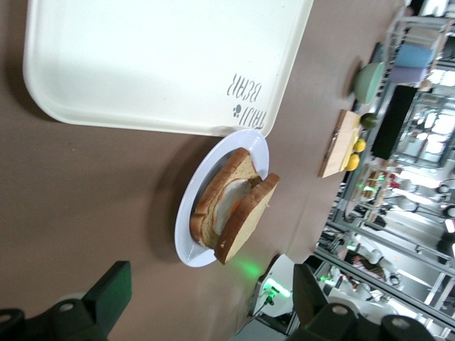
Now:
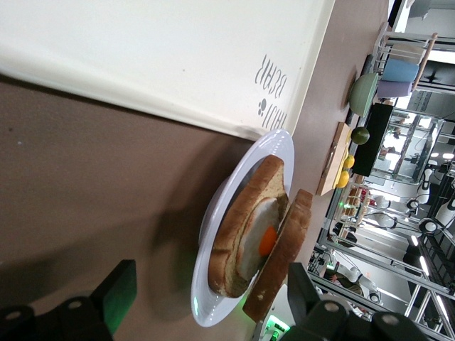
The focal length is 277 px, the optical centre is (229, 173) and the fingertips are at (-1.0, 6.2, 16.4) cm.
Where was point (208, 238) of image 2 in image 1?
[186, 204]
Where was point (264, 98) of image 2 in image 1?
[238, 104]
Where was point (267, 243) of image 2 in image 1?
[233, 211]
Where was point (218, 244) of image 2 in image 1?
[198, 209]
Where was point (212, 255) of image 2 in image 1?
[193, 216]
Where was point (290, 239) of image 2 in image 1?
[242, 207]
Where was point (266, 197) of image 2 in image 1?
[237, 178]
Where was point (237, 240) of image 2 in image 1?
[211, 208]
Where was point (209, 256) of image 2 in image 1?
[189, 216]
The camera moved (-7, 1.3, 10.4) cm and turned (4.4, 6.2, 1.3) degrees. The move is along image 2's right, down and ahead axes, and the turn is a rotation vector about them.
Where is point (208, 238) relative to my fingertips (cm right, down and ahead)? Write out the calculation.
Same point in image 1: (186, 204)
Lens distortion: small
Without the rotation = (186, 204) rotated by (-4.4, -6.2, -1.3) degrees = (155, 228)
Parallax in x = 155 - 208 = -53 px
Pixels from centre = 155 - 229 = -74 px
Depth = (focal length * move right - pixels from centre * move ahead) / parallax = (277 * (-7) - (-74) * 10.4) / (-53) = (-1939 - (-769.6)) / (-53) = -1169.4 / (-53) = 22.1 cm
Right of the camera = (x - centre x) * depth / focal length = (208 - 229) * 22.1 / 277 = -1.7 cm
Down from the camera = (y - centre y) * depth / focal length = (238 - 173) * 22.1 / 277 = 5.2 cm
From the fingertips = (right, down, depth) - fingertips = (-1.7, 5.2, 22.1) - (-1.0, 6.2, 16.4) = (-0.7, -1.0, 5.7) cm
Would the fingertips close on that exact spot? no
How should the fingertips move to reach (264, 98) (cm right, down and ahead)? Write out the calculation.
Same point in image 1: (238, 104)
Lens distortion: small
Without the rotation = (238, 104) rotated by (-4.4, -6.2, -1.3) degrees = (207, 126)
Parallax in x = 207 - 264 = -57 px
Pixels from centre = 207 - 229 = -22 px
Depth = (focal length * move right - pixels from centre * move ahead) / parallax = (277 * (-7) - (-22) * 10.4) / (-57) = (-1939 - (-228.8)) / (-57) = -1710.2 / (-57) = 30.0 cm
Right of the camera = (x - centre x) * depth / focal length = (264 - 229) * 30.0 / 277 = 3.8 cm
Down from the camera = (y - centre y) * depth / focal length = (98 - 173) * 30.0 / 277 = -8.1 cm
From the fingertips = (right, down, depth) - fingertips = (3.8, -8.1, 30.0) - (-1.0, 6.2, 16.4) = (4.8, -14.3, 13.6) cm
Would the fingertips close on that exact spot? no
